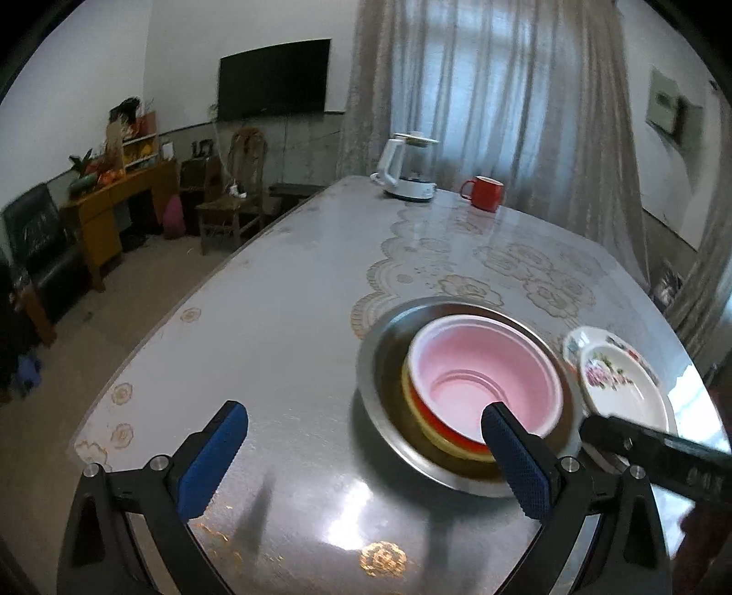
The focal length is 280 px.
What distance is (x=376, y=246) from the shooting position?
0.425 m

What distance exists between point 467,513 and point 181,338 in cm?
29.2

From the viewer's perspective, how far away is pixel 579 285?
1.396 feet

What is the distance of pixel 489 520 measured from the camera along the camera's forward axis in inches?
5.55

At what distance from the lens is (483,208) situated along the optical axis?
0.683 meters

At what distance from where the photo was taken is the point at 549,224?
732 mm

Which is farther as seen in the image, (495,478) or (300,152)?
(300,152)

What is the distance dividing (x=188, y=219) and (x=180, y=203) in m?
0.190

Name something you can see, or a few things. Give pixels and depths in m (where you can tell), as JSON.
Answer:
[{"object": "white kettle", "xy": [407, 170], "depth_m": 0.604}, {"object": "white flowered plate", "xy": [627, 389]}, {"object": "wide steel basin", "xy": [380, 362], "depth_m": 0.187}, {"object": "table", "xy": [284, 293], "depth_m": 0.311}, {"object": "red mug", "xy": [485, 192], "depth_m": 0.657}, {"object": "pink bowl", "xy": [481, 380], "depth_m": 0.224}]

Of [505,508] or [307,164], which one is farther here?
[307,164]

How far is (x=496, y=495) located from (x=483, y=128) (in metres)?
1.926

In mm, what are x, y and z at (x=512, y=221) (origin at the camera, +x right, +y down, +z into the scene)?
(407, -268, 657)

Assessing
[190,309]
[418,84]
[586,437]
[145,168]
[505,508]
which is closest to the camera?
[586,437]

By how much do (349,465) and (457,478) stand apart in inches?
3.14

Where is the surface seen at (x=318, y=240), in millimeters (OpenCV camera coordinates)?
(-71, -123, 424)

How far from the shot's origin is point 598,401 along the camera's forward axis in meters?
0.198

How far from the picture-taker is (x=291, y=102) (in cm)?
155.1

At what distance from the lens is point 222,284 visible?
315mm
